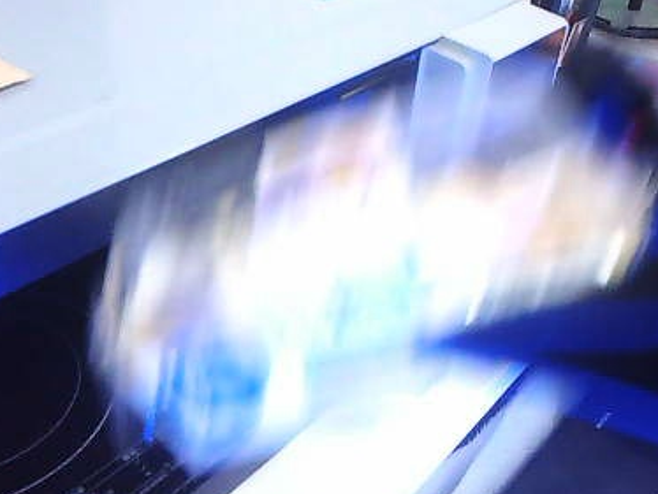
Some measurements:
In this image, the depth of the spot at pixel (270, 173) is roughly 9 inches.
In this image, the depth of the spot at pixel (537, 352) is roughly 8 inches.
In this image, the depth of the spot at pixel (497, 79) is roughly 15 inches.
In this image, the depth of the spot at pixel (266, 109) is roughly 12 inches.
